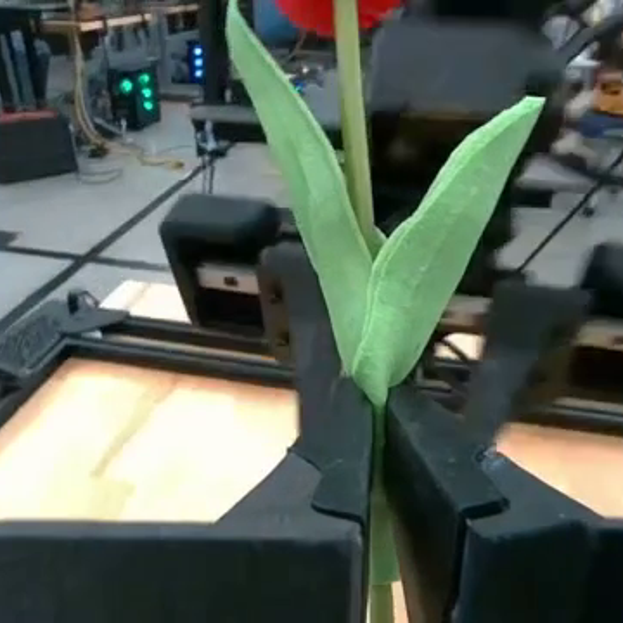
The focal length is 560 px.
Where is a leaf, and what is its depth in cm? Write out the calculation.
Location: (303, 153)
Edge pixels: (286, 183), (338, 164)
Span in pixels = sqrt((338 - 286)^2 + (183 - 164)^2) = 55 px
Physical span: about 1.2 cm
Depth = focal length * physical span / span in pixels = 560 * 1.2 / 55 = 12.2 cm
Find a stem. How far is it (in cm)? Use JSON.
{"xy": [348, 54], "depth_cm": 12.1}
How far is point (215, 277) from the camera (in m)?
0.211
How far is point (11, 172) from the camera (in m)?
3.587
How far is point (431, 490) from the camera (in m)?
0.071
